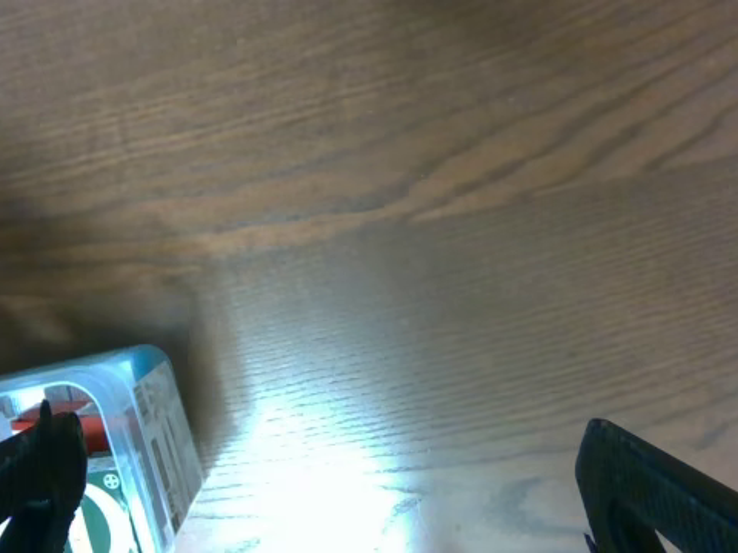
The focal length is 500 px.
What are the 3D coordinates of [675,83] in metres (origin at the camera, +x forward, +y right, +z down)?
(0.306, 0.180, -0.114)

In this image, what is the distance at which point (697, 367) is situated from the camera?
32.6 centimetres

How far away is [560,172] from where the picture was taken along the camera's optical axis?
0.312m

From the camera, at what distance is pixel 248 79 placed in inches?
11.98

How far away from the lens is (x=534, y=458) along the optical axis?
1.095ft

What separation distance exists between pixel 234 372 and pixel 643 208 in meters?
0.277

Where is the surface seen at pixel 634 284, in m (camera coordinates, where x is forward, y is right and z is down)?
(0.320, 0.163, 0.005)

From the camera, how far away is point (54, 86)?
0.304 metres

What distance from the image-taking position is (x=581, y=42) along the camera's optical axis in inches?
11.92

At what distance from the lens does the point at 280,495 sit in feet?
1.107

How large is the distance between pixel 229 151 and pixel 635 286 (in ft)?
0.875

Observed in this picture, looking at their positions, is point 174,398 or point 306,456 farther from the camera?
point 306,456

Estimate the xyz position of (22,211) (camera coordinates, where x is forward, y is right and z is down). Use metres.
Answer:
(0.313, -0.231, -0.044)

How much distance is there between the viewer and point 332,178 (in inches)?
12.28

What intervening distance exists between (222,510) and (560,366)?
247 millimetres

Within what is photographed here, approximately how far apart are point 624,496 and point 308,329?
0.837 ft

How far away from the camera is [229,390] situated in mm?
328

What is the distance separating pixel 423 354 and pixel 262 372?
0.107 meters

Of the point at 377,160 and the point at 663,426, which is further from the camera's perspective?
the point at 663,426

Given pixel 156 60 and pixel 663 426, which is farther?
pixel 663 426

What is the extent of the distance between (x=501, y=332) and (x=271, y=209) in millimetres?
166
